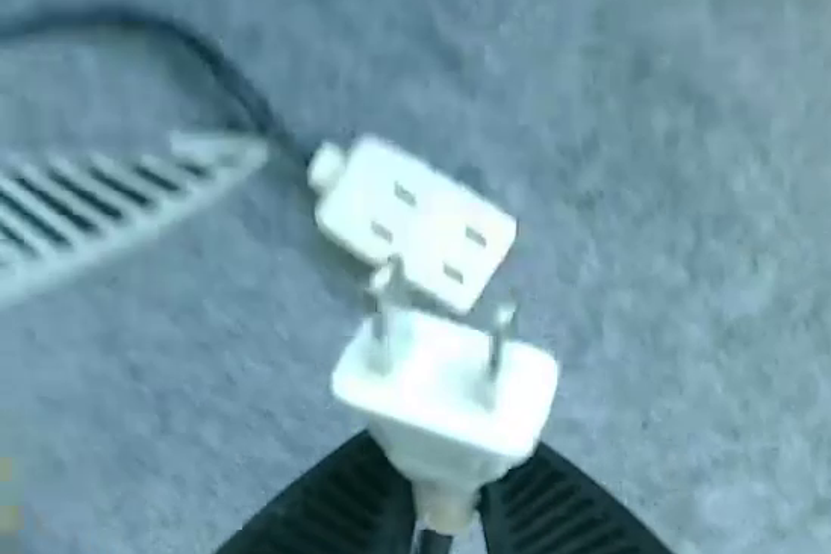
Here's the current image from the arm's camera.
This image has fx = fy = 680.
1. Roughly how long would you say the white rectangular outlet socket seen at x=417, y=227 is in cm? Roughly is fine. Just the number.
6
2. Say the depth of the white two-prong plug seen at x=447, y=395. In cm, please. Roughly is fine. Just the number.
10
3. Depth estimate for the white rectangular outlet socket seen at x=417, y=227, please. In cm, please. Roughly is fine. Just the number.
19
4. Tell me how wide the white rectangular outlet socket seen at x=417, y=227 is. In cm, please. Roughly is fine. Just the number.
3
